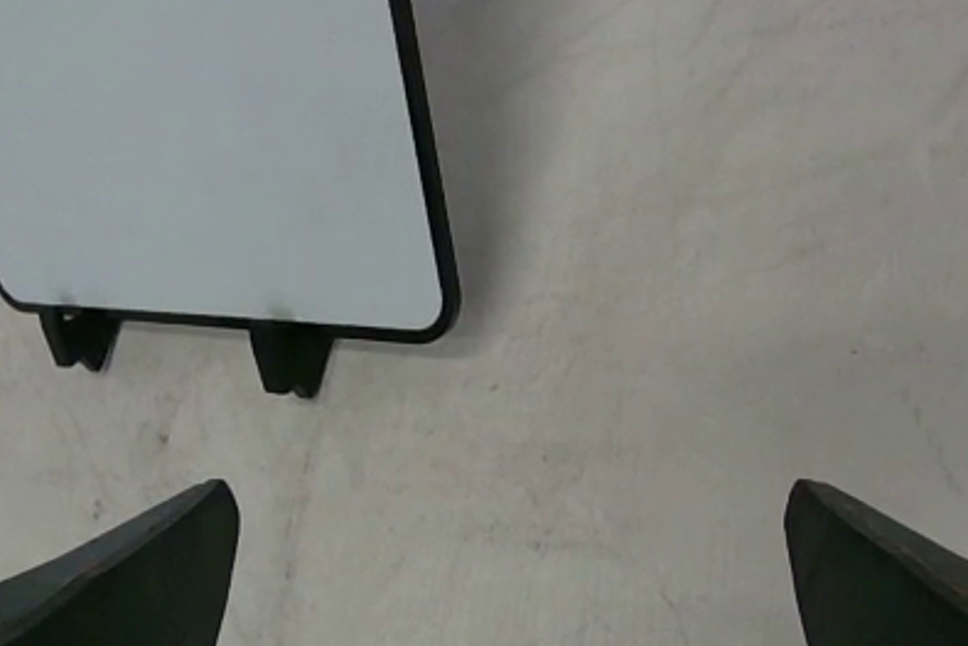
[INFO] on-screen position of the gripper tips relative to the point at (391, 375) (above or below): below
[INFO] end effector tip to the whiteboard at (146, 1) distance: 12.0 inches
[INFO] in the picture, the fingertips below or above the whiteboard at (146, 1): below
